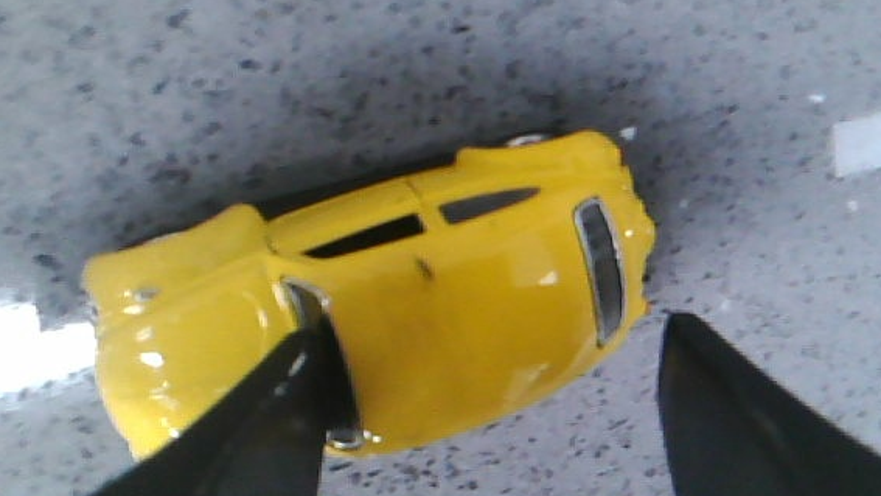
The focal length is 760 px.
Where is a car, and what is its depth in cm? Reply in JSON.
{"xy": [465, 286], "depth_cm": 11.7}
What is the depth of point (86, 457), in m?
0.14
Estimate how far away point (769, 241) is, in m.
0.18
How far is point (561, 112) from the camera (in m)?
0.16
